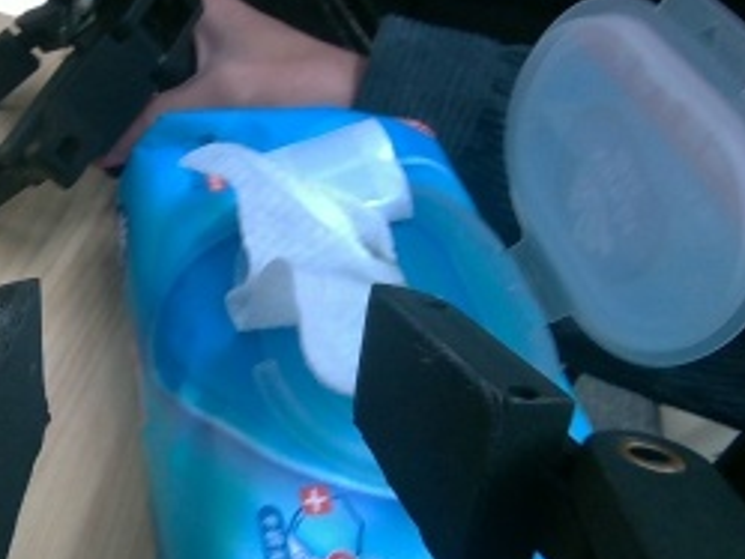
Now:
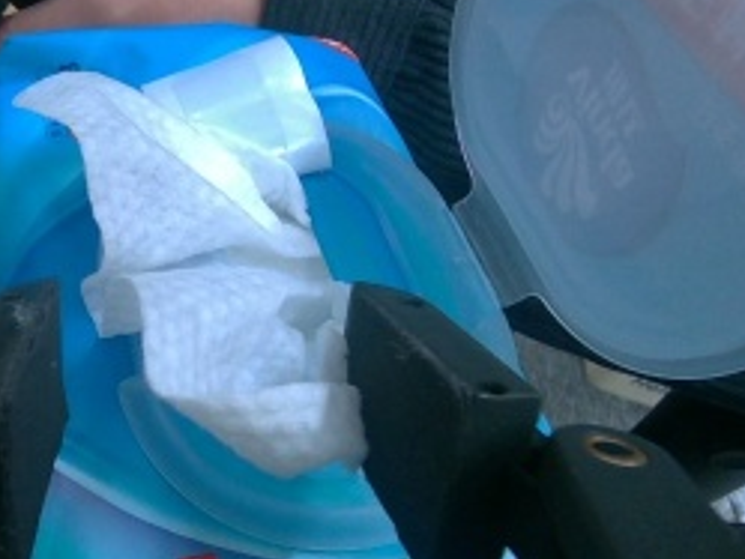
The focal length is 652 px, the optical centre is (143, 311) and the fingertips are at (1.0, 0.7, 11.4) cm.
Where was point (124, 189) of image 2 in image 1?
[264, 227]
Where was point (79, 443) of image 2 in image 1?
[228, 406]
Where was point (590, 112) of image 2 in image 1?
[606, 181]
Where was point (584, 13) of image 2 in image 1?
[601, 112]
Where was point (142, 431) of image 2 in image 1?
[272, 401]
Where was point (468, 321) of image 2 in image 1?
[517, 337]
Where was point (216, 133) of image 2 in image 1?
[325, 189]
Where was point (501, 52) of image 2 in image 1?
[547, 130]
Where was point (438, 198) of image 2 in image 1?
[497, 243]
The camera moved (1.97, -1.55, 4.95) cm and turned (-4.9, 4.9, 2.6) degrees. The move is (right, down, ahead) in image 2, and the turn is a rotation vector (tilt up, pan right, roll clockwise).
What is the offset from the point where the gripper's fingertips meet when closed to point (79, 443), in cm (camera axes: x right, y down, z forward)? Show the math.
Match in image 1: (228, 406)
Lens distortion: small
Without the rotation = (228, 406) rotated by (4.9, -4.9, -2.6) degrees = (174, 346)
Disparity in y = 346 - 443 = -97 px
Pixels from centre = 346 - 311 = 35 px
Depth = (focal length × move down - pixels from centre × move ahead) / disparity = (652 × (-1.55) - 35 × 4.95) / (-97) = (-1010.6 - 173.25) / (-97) = -1183.85 / (-97) = 12.2 cm
Right of the camera = (x - centre x) × depth / focal length = (79 - 143) × 12.2 / 652 = -1.2 cm
Down from the camera = (y - centre y) × depth / focal length = (443 - 311) × 12.2 / 652 = 2.5 cm
From the fingertips = (right, down, depth) - fingertips = (-1.2, 2.5, 12.2) - (1.0, 0.7, 11.4) = (-2.2, 1.8, 0.8) cm
Would the fingertips close on that exact spot? no
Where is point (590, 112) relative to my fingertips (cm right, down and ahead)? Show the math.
Match in image 1: (606, 181)
Lens distortion: small
Without the rotation = (606, 181) rotated by (4.9, -4.9, -2.6) degrees = (528, 112)
Disparity in x = 528 - 590 = -62 px
Pixels from centre = 528 - 143 = 385 px
Depth = (focal length × move right - pixels from centre × move ahead) / disparity = (652 × 1.97 - 385 × 4.95) / (-62) = (1284.44 - 1905.75) / (-62) = -621.31 / (-62) = 10.0 cm
Right of the camera = (x - centre x) × depth / focal length = (590 - 143) × 10.0 / 652 = 6.9 cm
Down from the camera = (y - centre y) × depth / focal length = (112 - 311) × 10.0 / 652 = -3.1 cm
From the fingertips = (right, down, depth) - fingertips = (6.9, -3.1, 10.0) - (1.0, 0.7, 11.4) = (5.9, -3.8, -1.4) cm
Would the fingertips close on that exact spot? no
